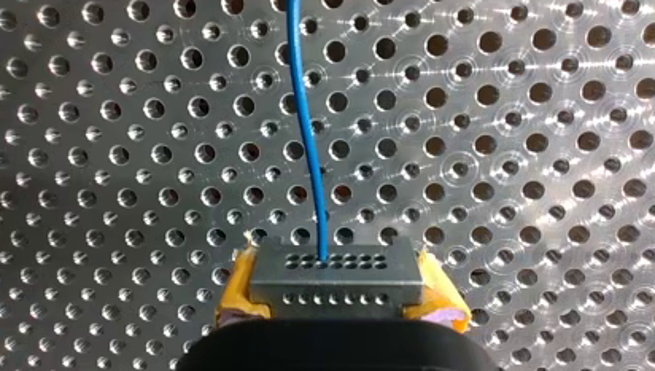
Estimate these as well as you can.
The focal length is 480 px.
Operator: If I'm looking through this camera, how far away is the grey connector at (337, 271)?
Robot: The range from the camera to the grey connector at (337, 271) is 11.8 cm.
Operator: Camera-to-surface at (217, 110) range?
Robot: The photo places the surface at (217, 110) at a depth of 20.8 cm.
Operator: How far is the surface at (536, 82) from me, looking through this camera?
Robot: The surface at (536, 82) sits 19.0 cm from the camera.
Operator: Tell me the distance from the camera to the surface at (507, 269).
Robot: The camera is separated from the surface at (507, 269) by 21.3 cm.
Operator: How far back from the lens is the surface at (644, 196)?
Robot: The camera depth at the surface at (644, 196) is 19.8 cm.
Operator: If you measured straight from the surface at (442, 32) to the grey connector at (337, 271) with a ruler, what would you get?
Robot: The estimated distance from the grey connector at (337, 271) to the surface at (442, 32) is 11.6 cm.
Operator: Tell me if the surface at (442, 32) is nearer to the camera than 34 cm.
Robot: yes
